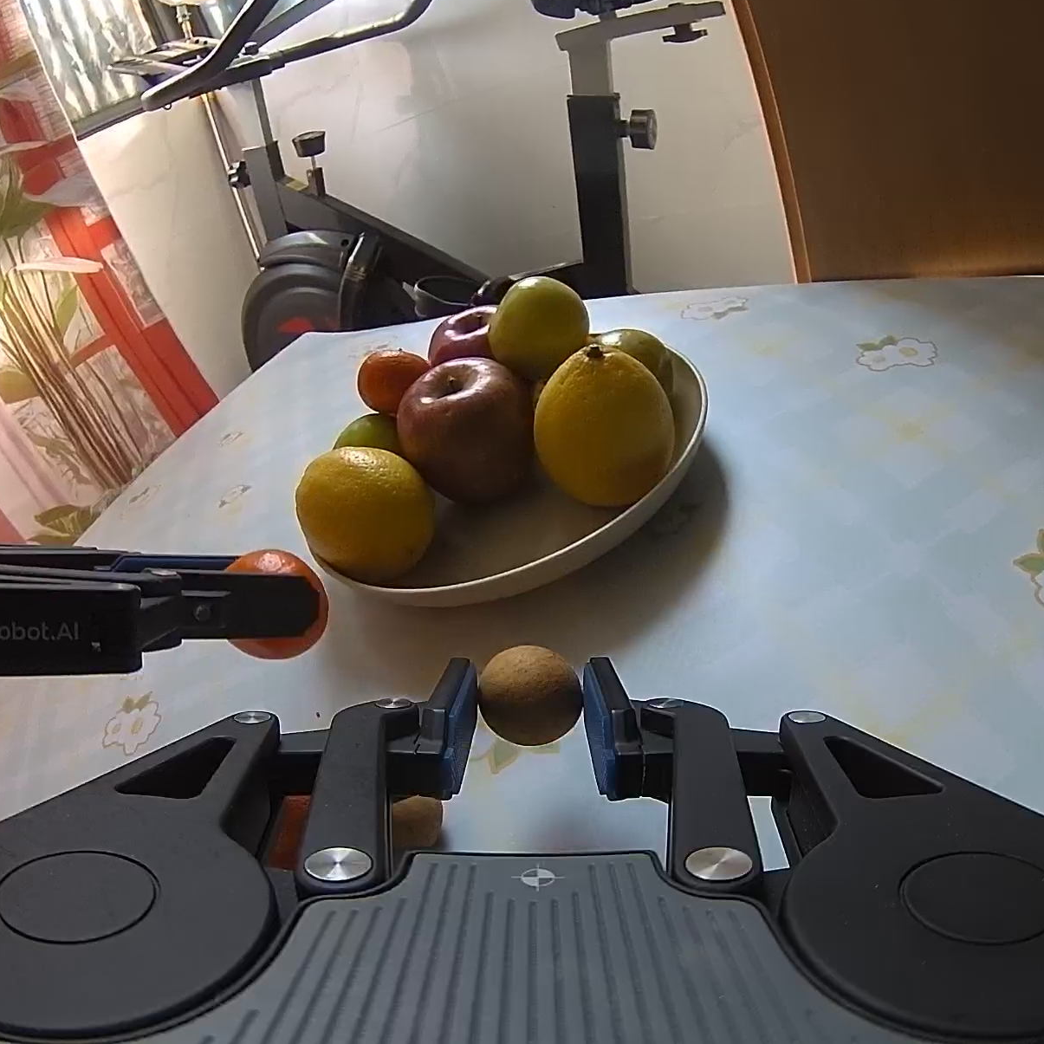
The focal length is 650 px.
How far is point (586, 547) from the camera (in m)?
0.22
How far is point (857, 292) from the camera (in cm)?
35.5
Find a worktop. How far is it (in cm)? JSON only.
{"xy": [950, 525], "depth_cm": 19.9}
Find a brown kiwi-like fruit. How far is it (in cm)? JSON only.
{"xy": [530, 694], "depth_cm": 13.5}
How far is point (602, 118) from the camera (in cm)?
67.2
